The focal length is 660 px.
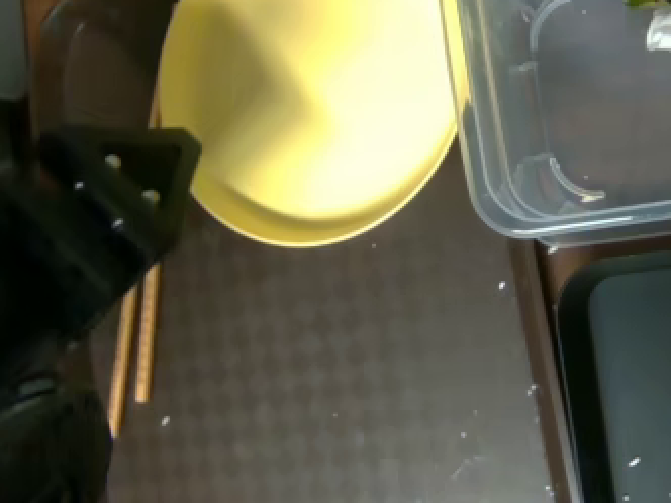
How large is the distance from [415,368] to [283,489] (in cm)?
10.6

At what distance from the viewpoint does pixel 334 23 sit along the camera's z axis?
357mm

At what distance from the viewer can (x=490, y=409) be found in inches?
12.69

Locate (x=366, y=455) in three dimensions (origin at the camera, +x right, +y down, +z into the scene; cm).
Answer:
(1.8, 10.7, 35.4)

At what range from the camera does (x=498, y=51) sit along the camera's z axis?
0.911 feet

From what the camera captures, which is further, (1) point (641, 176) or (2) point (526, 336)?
(2) point (526, 336)

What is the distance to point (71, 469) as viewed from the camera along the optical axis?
0.312 feet

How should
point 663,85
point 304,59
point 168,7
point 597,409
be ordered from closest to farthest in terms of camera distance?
point 663,85
point 597,409
point 304,59
point 168,7

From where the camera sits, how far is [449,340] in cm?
33.2

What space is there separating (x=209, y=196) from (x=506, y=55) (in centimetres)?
18.1

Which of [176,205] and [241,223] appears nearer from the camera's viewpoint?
[176,205]

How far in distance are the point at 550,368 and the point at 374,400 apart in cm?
9.5

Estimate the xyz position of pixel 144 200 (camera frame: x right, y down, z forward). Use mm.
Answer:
(-78, -22, 285)

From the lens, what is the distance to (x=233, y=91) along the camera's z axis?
1.273 ft

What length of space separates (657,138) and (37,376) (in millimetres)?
279

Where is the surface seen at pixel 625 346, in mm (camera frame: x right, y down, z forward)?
(135, 44, 293)

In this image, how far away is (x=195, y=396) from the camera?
15.89 inches

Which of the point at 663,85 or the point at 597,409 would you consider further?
the point at 597,409

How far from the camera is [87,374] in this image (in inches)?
17.26

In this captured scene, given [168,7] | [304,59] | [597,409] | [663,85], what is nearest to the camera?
[663,85]

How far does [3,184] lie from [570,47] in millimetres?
249

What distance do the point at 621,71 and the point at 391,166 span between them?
12.4cm

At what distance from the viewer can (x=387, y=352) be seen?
0.35 m
